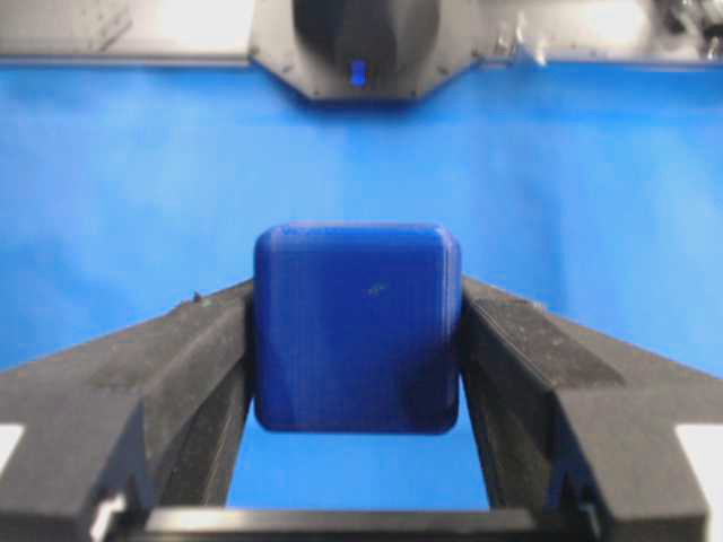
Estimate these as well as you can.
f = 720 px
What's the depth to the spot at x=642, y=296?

Roughly 48.2 centimetres.

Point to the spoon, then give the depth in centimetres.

I'd need a view that shows the spoon, and this one doesn't.

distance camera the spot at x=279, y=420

Roughly 14.3 centimetres.

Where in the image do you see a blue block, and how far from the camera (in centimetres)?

x=356, y=328, 14.2 centimetres

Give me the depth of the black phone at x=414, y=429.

I can't tell, because I don't see any black phone.

